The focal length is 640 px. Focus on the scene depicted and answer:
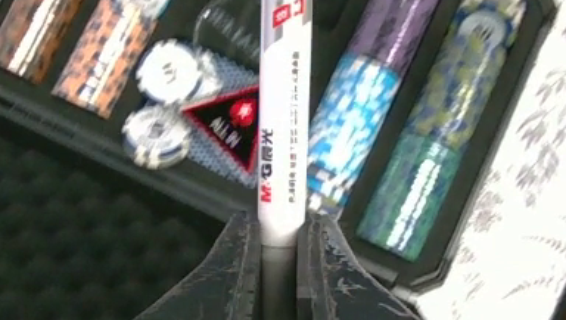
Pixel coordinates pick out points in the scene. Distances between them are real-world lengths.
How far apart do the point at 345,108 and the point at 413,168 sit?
0.052m

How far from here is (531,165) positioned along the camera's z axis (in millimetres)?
422

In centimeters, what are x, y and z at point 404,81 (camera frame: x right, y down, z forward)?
(7.4, -4.8, 38.3)

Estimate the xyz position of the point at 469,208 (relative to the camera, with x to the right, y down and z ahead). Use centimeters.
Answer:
(10.9, 2.8, 36.8)

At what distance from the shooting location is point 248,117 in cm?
38.5

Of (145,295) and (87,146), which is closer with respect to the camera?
(145,295)

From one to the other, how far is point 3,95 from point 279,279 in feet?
1.098

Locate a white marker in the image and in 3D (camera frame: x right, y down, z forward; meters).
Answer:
[286,11], at (0.001, -0.030, 0.127)

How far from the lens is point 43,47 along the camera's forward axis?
397 millimetres

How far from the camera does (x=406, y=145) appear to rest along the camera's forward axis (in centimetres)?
36.9

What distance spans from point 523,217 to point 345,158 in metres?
0.140

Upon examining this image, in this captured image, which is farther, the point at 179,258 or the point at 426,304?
the point at 426,304

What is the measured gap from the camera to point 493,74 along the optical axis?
37.4 centimetres

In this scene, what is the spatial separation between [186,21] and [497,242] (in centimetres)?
24.8

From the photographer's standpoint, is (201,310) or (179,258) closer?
(201,310)

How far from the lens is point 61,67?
1.310 ft

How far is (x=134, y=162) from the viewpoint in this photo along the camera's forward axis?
388 mm

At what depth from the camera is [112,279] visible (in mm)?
349
